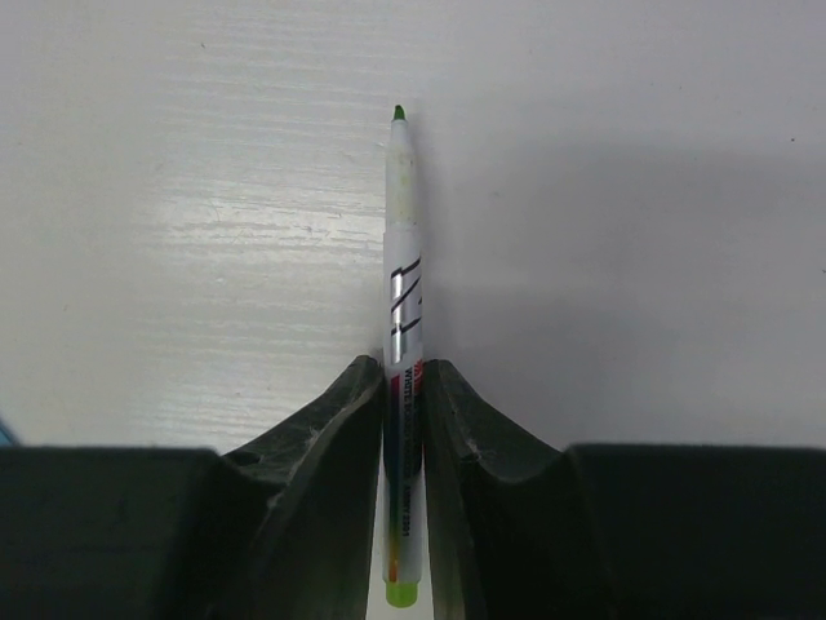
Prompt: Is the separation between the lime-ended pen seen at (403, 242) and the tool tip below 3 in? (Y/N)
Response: Y.

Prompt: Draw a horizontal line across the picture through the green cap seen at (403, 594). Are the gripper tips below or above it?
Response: Above.

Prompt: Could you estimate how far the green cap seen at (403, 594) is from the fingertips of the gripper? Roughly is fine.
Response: 6 cm.

